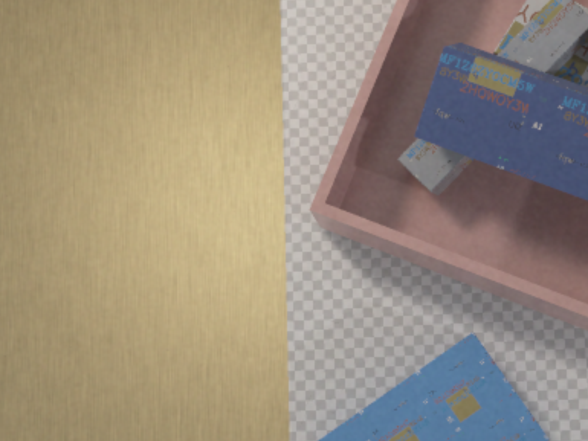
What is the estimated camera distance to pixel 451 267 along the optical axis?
37.12 inches

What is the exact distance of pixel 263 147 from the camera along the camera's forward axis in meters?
1.76

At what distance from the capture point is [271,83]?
69.99 inches

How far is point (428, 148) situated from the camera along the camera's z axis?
3.175 ft

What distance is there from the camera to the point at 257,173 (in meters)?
1.76

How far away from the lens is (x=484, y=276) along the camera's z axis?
92.1 cm

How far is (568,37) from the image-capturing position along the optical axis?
0.94 m

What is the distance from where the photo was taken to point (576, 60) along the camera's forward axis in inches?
38.66
